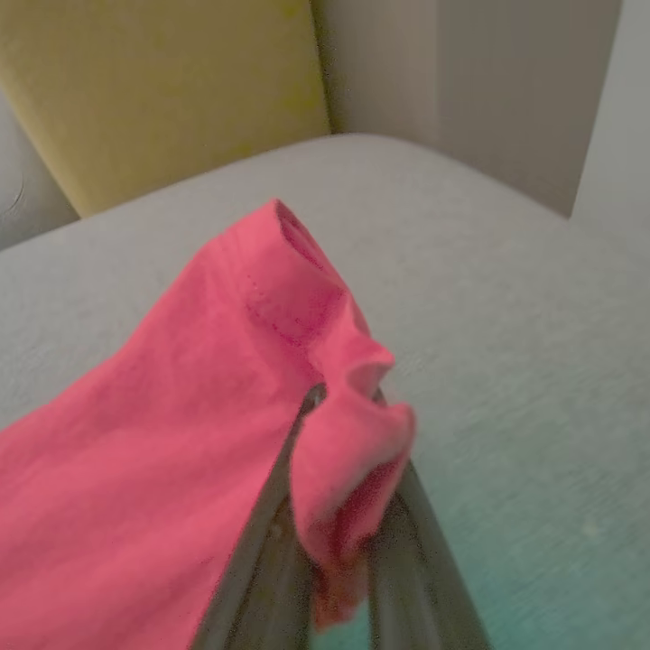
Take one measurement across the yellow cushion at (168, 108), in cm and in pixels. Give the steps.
Physical size ≈ 31.0 cm
Opposite edges: (13, 108), (325, 108)
Size in the image = 325 − 13 = 312 px
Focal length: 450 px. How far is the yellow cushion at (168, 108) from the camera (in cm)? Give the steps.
Depth = focal length × physical size / size in the image = 450 × 31.0 / 312 = 44.7 cm
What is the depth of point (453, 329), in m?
0.20
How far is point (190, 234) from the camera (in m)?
0.28
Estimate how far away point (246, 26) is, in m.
0.42
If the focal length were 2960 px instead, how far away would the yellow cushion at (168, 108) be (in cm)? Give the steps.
Depth = focal length × physical size / size in the image = 2960 × 31.0 / 312 = 294.1 cm
